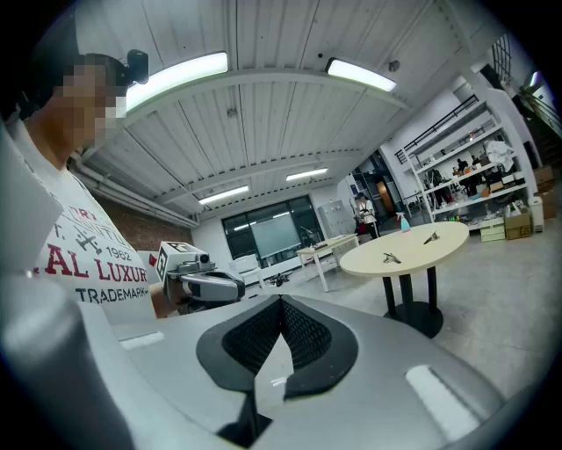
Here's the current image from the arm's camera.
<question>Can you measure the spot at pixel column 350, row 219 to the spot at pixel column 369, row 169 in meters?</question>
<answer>About 3.44 m.</answer>
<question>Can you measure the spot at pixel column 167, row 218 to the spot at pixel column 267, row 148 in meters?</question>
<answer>About 3.02 m.</answer>
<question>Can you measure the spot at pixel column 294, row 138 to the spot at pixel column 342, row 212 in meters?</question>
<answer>About 3.33 m.</answer>
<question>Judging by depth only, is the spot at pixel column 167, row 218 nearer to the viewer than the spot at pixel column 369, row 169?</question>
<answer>Yep.</answer>
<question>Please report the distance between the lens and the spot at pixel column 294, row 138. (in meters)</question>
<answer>About 2.43 m.</answer>
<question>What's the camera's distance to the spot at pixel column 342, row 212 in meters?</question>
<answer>About 4.74 m.</answer>
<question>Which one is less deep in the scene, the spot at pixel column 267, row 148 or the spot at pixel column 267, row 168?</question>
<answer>The spot at pixel column 267, row 148.</answer>
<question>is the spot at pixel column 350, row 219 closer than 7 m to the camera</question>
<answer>Yep.</answer>
